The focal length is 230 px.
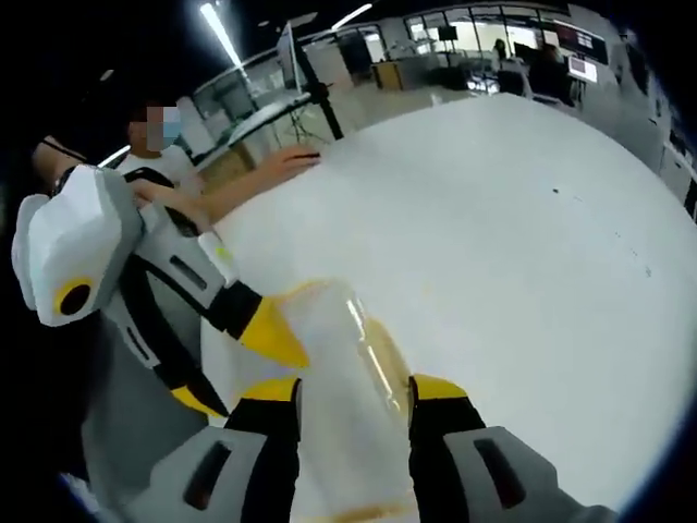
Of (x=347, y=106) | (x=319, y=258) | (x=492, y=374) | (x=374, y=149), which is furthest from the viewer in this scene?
(x=347, y=106)

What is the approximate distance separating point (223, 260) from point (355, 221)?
241mm

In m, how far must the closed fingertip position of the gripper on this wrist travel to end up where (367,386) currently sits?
0.080

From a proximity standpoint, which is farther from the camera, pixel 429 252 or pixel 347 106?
pixel 347 106

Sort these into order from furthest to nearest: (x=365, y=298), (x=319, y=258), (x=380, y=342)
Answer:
(x=319, y=258)
(x=365, y=298)
(x=380, y=342)

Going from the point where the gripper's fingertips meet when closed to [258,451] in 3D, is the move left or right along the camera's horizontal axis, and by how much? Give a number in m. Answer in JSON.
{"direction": "left", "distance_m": 0.036}

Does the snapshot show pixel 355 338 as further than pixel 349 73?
No

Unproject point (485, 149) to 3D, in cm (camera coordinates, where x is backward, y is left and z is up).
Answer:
(-35.1, -25.8, 23.3)

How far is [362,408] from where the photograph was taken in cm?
17.9

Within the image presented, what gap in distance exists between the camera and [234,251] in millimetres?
391

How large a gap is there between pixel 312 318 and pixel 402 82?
4.714 metres

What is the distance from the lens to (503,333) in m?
0.174

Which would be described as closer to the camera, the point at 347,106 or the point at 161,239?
the point at 161,239

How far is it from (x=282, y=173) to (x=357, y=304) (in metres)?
0.391

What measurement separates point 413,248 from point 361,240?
0.071 meters

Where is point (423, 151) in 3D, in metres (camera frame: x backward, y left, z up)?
(-0.398, -0.139, 0.231)

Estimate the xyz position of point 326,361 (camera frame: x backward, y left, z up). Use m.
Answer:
(-0.218, 0.026, -0.092)

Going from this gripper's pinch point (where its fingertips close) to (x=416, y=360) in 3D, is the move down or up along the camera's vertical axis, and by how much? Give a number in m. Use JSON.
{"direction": "down", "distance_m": 0.026}

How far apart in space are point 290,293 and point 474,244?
0.760 feet

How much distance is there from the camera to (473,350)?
177mm

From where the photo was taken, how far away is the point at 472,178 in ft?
1.020

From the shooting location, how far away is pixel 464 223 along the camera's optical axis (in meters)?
0.263

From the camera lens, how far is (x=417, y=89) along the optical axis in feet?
10.807

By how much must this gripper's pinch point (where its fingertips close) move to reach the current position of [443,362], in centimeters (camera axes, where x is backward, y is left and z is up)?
(-5.3, -6.9, -2.6)

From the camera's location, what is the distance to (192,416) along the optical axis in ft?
0.695

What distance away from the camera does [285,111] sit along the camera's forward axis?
1.686 ft

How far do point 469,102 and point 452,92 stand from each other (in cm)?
368.5
